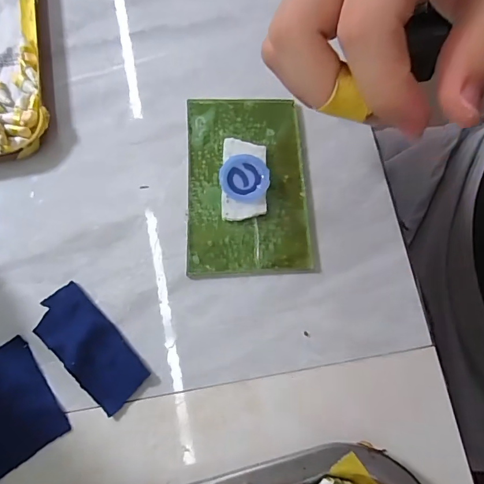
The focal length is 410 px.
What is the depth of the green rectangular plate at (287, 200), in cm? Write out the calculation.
Endpoints: (251, 99), (251, 275)
Actual size ≈ 10.0 cm
Size in the image = 275 - 99 = 176 px
Depth = focal length · actual size / size in the image = 410 · 10.0 / 176 = 23.3 cm
